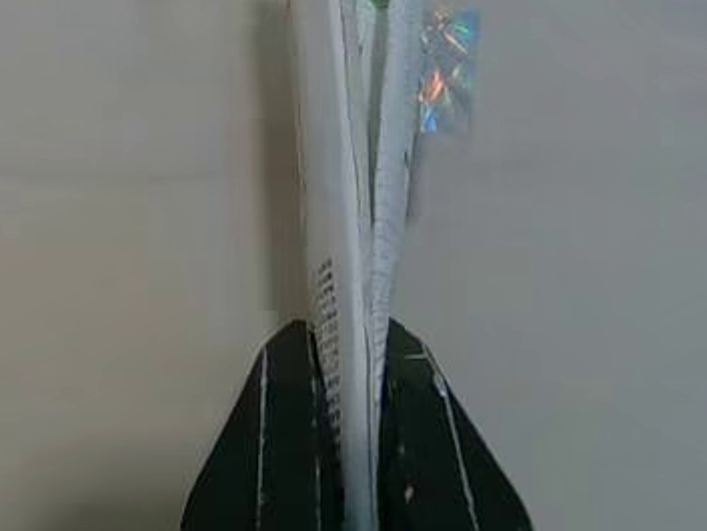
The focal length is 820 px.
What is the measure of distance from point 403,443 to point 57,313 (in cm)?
6.8

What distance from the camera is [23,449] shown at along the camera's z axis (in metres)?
0.109

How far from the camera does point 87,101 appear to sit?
0.487 ft

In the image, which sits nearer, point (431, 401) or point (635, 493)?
point (431, 401)

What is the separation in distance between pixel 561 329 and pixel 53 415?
0.254ft

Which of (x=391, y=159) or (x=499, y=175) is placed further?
(x=499, y=175)

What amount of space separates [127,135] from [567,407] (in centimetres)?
8.8

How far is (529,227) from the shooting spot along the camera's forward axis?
141 millimetres

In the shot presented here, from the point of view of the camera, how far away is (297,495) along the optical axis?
7.4cm

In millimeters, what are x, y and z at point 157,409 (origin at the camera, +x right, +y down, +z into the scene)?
(-28, 20, 114)

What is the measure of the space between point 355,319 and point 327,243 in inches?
0.41

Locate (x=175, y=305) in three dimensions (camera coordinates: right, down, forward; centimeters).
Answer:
(-2.8, 0.6, 12.5)

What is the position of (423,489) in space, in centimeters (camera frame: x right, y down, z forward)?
(0.6, 2.0, 7.5)

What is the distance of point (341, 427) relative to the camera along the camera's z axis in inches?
3.31

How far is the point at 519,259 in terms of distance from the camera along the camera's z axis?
0.137 metres

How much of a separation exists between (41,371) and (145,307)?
18 mm

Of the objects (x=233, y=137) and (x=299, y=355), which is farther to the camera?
(x=233, y=137)

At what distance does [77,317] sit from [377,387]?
0.190 ft

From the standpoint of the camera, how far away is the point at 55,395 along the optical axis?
11.4 centimetres

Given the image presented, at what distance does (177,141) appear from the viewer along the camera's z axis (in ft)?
0.477

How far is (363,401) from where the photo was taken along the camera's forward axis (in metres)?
0.085
